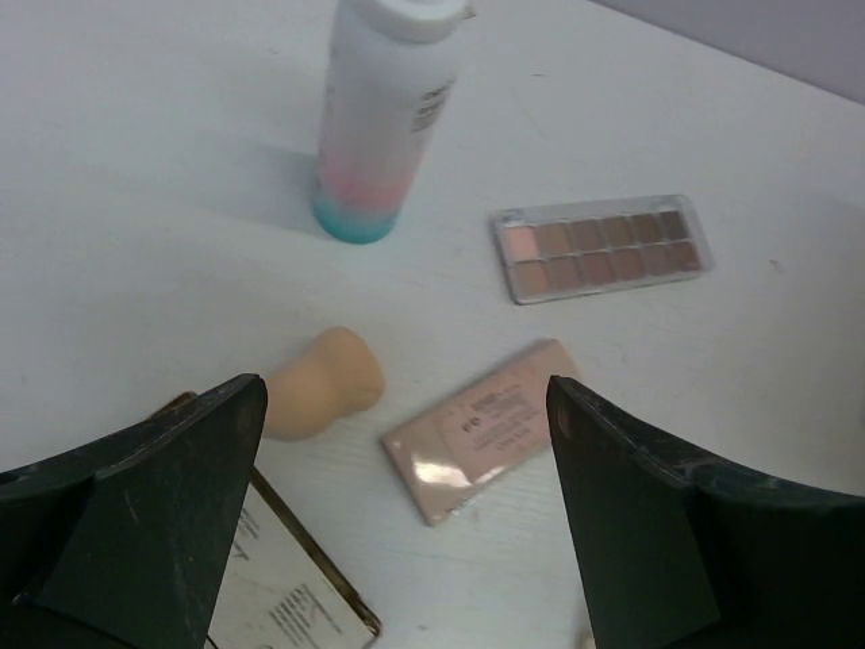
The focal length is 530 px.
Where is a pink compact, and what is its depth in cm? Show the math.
Location: (485, 427)
Opposite edges: (465, 386), (514, 466)
Span in the image = √((514 - 465)² + (466 - 386)²) = 94 px
True span ≈ 4.4 cm
Depth = focal length · true span / span in the image = 530 · 4.4 / 94 = 24.8 cm
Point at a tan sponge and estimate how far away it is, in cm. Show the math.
Location: (322, 386)
Opposite edges: (298, 356), (332, 422)
Span in the image = √((332 - 298)² + (422 - 356)²) = 74 px
True span ≈ 3.2 cm
Depth = focal length · true span / span in the image = 530 · 3.2 / 74 = 22.9 cm
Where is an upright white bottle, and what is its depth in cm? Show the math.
Location: (385, 122)
Opposite edges: (323, 104), (434, 126)
Span in the image = √((434 - 323)² + (126 - 104)²) = 113 px
True span ≈ 4.2 cm
Depth = focal length · true span / span in the image = 530 · 4.2 / 113 = 19.7 cm
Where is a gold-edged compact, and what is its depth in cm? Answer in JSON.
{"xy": [291, 583], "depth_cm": 21.1}
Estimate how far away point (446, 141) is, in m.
0.31
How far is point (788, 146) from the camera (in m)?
0.38
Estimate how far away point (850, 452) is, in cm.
31.2
